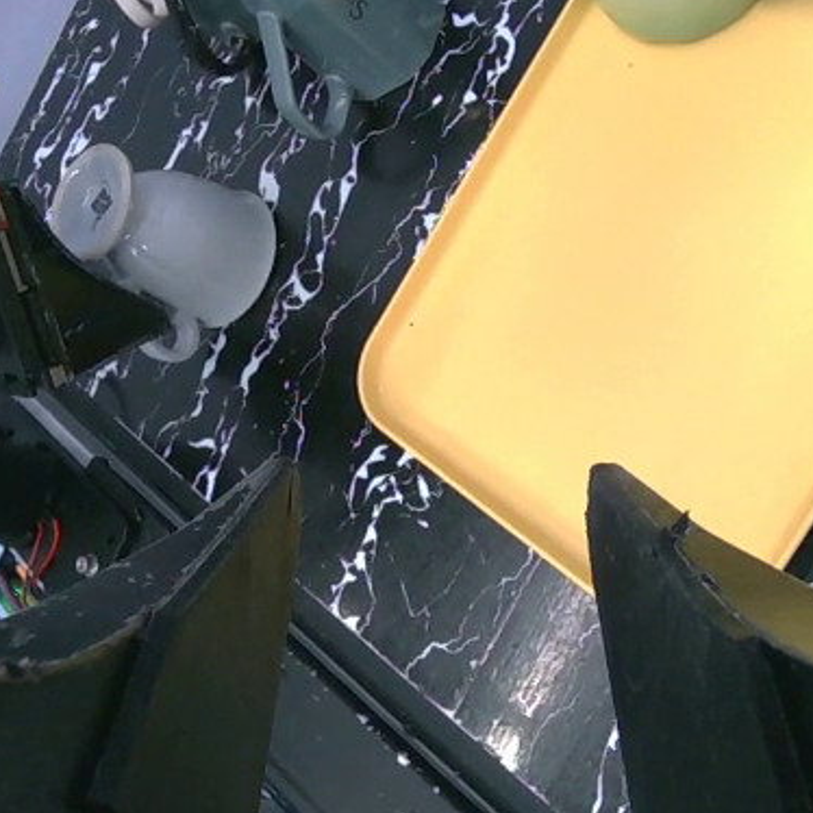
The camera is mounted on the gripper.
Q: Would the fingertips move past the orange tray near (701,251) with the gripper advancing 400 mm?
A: Yes
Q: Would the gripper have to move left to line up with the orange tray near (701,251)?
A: No
